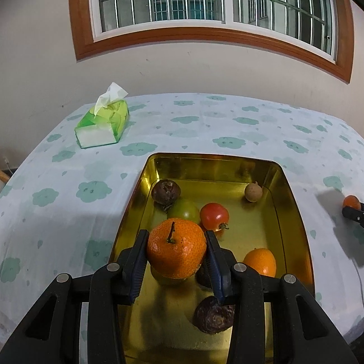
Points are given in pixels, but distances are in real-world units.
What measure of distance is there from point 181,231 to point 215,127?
32.3 centimetres

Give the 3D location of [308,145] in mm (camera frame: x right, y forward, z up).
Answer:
(314, 335, 94)

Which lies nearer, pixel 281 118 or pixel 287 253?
pixel 287 253

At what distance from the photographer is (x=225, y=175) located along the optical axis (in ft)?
0.766

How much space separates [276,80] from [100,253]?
3.068 ft

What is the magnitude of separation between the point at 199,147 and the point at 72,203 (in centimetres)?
23.9

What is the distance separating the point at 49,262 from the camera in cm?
15.5

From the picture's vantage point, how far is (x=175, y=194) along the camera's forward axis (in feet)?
0.700

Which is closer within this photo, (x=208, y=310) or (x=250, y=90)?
(x=208, y=310)

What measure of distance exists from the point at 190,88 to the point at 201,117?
0.422 meters

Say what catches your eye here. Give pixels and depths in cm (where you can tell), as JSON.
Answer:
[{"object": "small tan fruit", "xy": [253, 192], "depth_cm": 20.8}, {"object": "green tissue pack", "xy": [103, 127], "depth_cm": 30.9}, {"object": "stemmed mandarin", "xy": [176, 248], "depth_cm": 8.7}, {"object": "smaller orange", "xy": [260, 261], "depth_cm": 13.2}, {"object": "red tomato", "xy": [214, 216], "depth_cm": 17.9}, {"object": "wood-framed window", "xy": [202, 20]}]

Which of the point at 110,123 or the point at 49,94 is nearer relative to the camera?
the point at 110,123

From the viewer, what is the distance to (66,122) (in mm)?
466

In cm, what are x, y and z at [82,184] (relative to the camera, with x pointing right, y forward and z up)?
(-16.6, 25.3, -0.3)

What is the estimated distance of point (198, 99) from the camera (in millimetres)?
506

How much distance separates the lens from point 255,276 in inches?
2.53

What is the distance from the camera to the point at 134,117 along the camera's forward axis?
42.3 centimetres

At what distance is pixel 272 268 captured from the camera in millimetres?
130
